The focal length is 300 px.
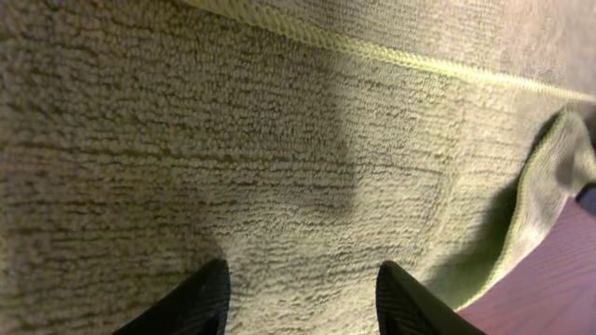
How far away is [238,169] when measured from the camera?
0.304 feet

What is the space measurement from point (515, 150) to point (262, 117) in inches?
5.77

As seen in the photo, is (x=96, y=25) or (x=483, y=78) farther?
(x=483, y=78)

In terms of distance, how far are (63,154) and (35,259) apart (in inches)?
1.09

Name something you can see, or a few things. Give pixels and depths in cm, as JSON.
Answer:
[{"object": "flat weave", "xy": [303, 293], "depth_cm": 11.8}]

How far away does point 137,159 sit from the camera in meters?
0.08

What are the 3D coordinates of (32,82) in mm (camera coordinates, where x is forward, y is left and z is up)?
(65, 58, 19)

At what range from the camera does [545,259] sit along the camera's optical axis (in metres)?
0.23

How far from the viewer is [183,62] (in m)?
0.08

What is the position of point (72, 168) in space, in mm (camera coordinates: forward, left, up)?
(73, 55, 0)

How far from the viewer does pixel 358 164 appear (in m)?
0.11

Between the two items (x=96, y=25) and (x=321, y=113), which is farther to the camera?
(x=321, y=113)

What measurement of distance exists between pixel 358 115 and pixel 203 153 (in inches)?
2.16

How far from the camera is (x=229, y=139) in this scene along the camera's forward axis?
0.09 m

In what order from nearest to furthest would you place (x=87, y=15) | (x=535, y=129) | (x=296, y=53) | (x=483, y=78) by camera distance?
(x=87, y=15) < (x=296, y=53) < (x=483, y=78) < (x=535, y=129)

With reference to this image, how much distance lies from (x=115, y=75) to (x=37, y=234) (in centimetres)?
4.4

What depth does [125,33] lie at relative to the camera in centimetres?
7.0

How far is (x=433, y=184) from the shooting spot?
136 millimetres
